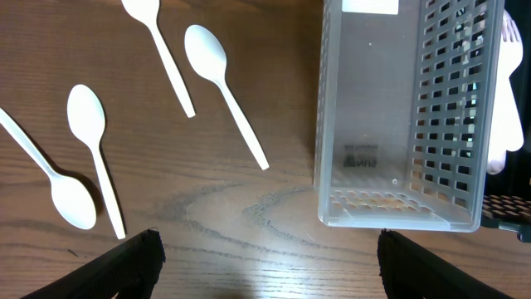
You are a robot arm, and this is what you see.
The lateral correction needed for the white spoon seen at (205, 53) is to the left.
Only counting the approach direction, the white spoon seen at (205, 53) is forward of the fingertip plane by two hundred twenty-five millimetres.
